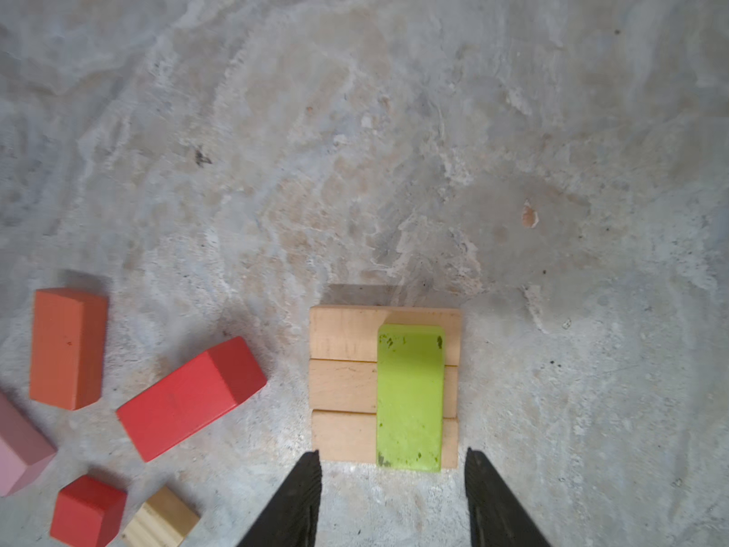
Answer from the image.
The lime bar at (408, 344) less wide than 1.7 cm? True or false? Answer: False
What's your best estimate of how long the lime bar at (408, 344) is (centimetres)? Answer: 6.2 cm
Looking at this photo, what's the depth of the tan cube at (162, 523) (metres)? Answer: 0.175 m
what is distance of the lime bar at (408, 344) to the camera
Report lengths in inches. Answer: 5.3 in
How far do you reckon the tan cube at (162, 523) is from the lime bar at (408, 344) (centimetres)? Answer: 17.6 cm
